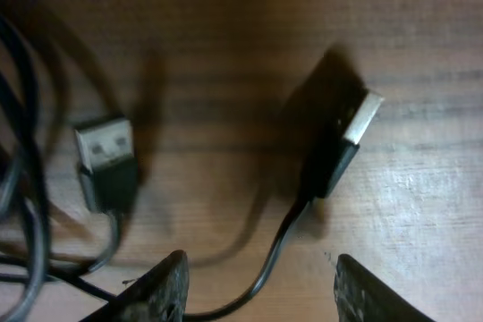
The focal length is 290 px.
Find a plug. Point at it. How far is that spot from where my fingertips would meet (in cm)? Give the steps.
Where the fingertips would meet: at (263, 266), depth ≈ 9.5 cm
Plug: at (104, 139), depth ≈ 8.3 cm
Forward = object depth − fingertip depth = 8.3 − 9.5 = -1.2 cm
Right of the fingertips ≈ -4.6 cm
Down from the fingertips ≈ -4.1 cm
Total distance = √(forward² + right² + down²) = √((-1.2)² + (-4.6)² + (-4.1)²) = 6.3 cm
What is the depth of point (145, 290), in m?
0.07
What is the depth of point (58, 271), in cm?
11.8
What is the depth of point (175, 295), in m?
0.08
